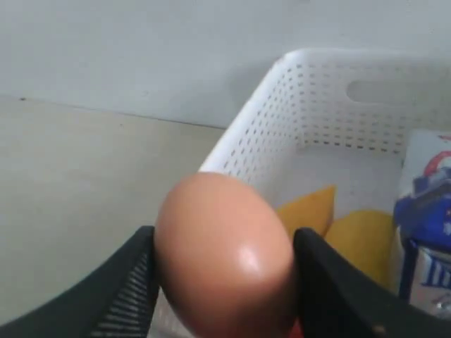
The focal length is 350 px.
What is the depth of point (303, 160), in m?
0.29
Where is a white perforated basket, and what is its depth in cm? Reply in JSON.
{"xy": [331, 114], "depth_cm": 28.3}
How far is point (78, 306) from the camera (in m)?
0.07
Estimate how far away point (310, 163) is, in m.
0.29
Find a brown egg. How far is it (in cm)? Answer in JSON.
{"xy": [224, 248], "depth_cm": 9.2}
